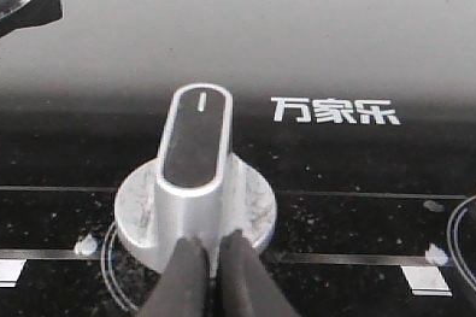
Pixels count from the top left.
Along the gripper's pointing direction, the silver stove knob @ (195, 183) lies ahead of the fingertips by 0.7 inches.
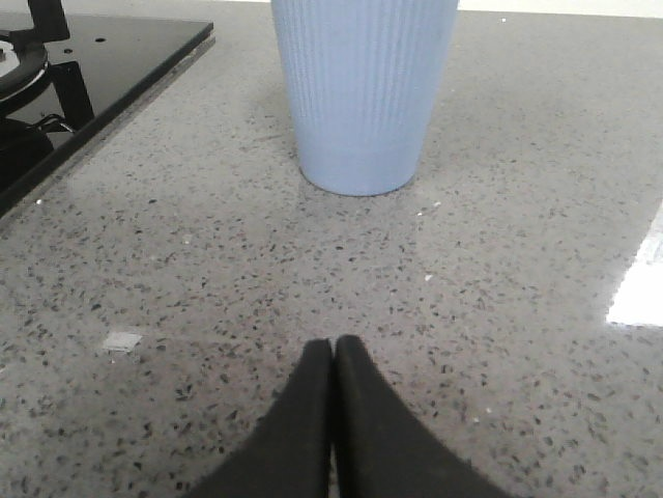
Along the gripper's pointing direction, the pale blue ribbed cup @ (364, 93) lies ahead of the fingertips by 3.9 inches.
